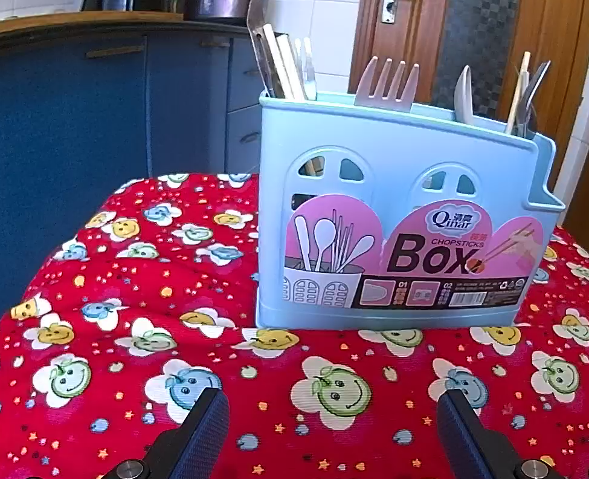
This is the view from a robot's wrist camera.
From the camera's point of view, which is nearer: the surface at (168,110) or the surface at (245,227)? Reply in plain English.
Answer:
That would be the surface at (245,227).
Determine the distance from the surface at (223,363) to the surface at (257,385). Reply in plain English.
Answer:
About 24mm apart.
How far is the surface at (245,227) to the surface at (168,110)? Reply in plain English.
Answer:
I'd say 574mm.
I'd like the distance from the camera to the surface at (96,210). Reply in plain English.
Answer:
About 634mm from the camera.
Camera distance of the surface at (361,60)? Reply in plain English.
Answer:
Looks like 1254mm.
